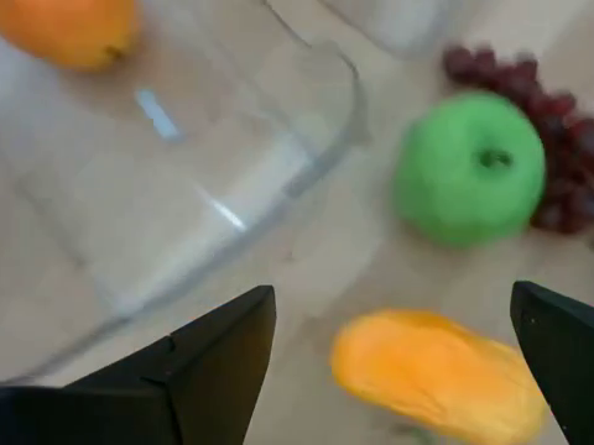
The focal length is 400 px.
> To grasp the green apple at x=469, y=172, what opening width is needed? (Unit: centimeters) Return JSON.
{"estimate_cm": 7.5}
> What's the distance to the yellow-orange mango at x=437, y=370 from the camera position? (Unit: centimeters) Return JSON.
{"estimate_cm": 20.4}
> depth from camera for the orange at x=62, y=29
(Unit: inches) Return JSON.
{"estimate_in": 8.4}
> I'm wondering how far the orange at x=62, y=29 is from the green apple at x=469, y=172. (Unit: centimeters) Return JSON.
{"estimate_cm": 22.9}
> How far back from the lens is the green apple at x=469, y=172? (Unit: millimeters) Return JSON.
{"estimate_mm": 194}
